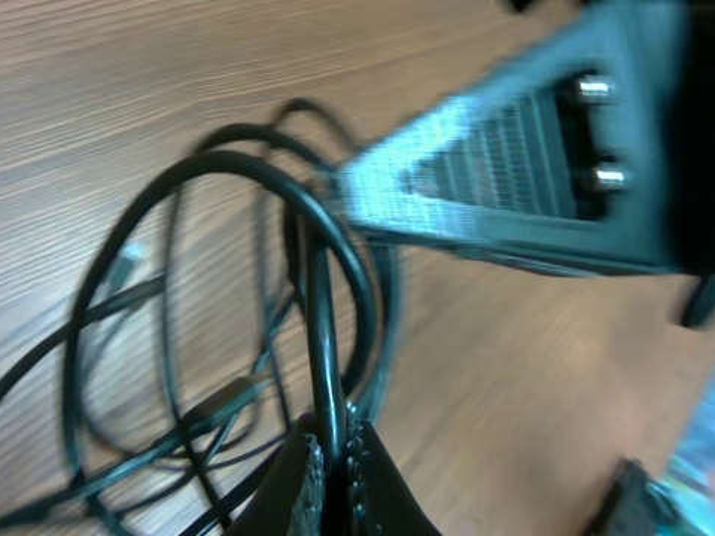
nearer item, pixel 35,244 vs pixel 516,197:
Pixel 516,197
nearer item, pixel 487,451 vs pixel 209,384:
Pixel 209,384
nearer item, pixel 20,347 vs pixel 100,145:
Pixel 20,347
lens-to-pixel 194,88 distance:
18.0 inches
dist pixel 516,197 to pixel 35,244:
14.3 inches
